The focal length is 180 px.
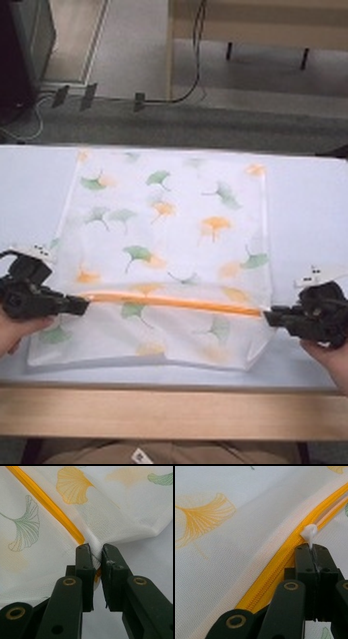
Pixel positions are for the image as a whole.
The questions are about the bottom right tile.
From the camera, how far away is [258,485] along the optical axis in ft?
0.513

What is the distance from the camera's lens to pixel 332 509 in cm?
17.0

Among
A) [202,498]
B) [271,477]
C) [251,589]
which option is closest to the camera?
[251,589]

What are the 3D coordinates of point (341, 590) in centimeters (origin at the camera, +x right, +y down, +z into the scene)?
(3.2, 1.5, 6.5)

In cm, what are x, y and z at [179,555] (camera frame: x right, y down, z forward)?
(-4.8, 0.2, 11.4)

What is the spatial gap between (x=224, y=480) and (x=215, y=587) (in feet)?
0.297

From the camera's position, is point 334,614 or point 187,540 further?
point 187,540

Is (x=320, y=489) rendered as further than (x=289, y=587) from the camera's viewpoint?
Yes

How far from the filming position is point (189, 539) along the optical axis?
12.2 cm

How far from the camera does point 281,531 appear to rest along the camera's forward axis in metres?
0.140

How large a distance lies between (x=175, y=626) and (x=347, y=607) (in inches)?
4.16

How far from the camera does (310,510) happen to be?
158mm

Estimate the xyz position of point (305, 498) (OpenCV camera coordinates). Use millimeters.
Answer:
(42, -52, 164)

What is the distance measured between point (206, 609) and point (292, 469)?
146mm

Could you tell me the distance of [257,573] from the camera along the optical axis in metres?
0.118

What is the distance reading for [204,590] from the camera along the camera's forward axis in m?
0.107

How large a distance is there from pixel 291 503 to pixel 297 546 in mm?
56

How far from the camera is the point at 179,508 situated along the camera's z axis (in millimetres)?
140

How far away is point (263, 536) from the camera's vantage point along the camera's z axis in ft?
0.442

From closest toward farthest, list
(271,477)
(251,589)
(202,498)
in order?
(251,589)
(202,498)
(271,477)

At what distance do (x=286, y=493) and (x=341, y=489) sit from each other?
0.064 m

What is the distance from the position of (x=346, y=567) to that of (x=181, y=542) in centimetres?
14.1

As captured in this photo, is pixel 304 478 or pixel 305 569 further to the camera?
pixel 304 478
